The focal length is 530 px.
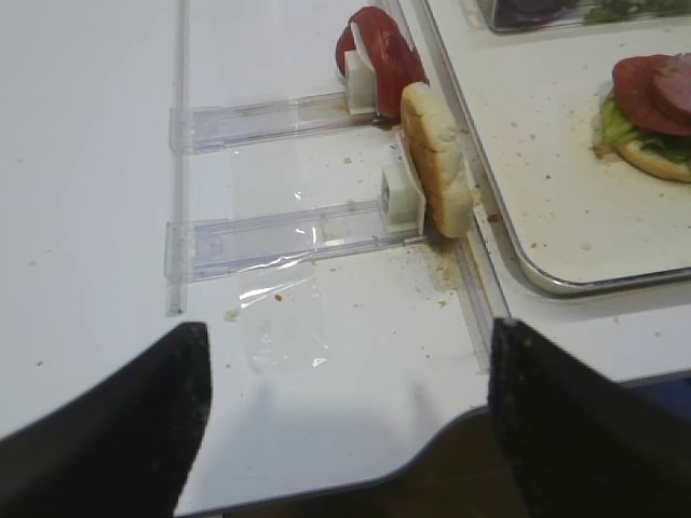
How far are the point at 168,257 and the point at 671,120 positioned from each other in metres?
0.30

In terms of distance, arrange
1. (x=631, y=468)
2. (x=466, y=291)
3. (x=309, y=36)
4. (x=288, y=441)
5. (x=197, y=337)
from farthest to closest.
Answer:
(x=309, y=36), (x=466, y=291), (x=288, y=441), (x=197, y=337), (x=631, y=468)

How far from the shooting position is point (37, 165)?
1.177 feet

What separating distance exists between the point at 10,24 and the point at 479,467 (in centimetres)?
94.1

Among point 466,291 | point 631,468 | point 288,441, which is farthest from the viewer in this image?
point 466,291

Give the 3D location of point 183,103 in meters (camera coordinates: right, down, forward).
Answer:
(-0.119, -0.096, 0.386)

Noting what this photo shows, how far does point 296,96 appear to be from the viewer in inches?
15.22

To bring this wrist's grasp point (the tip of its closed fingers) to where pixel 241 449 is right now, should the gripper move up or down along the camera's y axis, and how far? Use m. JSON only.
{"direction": "down", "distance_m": 0.075}

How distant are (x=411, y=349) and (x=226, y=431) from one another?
0.10 m

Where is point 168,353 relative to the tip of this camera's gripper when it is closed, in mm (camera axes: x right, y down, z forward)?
(-34, -6, -23)

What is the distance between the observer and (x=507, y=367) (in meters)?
0.11

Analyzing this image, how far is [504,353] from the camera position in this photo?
11.0cm

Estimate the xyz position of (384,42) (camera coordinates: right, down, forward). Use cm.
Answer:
(2.4, -11.9, 33.0)

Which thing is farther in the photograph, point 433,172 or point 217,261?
point 217,261

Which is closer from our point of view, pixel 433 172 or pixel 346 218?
pixel 433 172

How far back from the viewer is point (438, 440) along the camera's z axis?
257 millimetres

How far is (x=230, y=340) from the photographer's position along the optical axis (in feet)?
0.94

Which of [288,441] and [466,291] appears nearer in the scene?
[288,441]

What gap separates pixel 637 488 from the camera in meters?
0.07

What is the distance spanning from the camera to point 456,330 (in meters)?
0.28

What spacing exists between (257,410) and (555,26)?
34.8 centimetres

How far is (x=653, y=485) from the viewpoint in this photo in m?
0.06

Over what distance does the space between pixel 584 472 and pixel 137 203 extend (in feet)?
1.03

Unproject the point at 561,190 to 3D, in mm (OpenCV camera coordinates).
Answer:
(130, -27, 321)

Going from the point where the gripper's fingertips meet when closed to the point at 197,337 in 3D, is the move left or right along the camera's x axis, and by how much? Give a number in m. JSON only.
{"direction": "left", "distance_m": 0.032}

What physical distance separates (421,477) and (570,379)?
0.95 meters

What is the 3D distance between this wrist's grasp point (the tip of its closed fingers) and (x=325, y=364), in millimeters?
162
